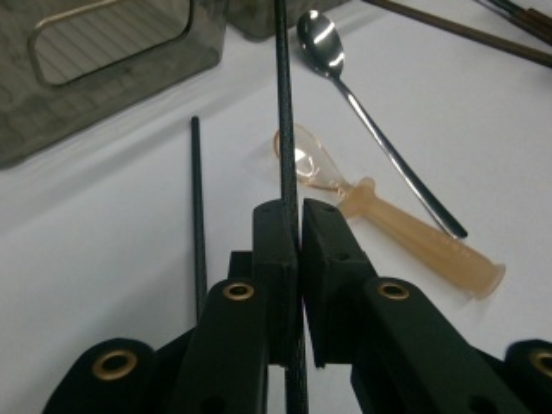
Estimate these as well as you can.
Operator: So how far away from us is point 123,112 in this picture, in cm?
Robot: About 20.2 centimeters from the camera.
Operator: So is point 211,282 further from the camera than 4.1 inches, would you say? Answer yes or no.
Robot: Yes
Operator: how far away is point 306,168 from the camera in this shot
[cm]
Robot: Point 306,168 sits about 20.8 centimeters away.
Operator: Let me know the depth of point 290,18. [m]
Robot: About 0.271 meters from the camera.
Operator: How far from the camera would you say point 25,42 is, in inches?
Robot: The camera is 5.3 inches from point 25,42.
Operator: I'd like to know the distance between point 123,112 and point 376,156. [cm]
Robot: Somewhere around 14.9 centimeters.
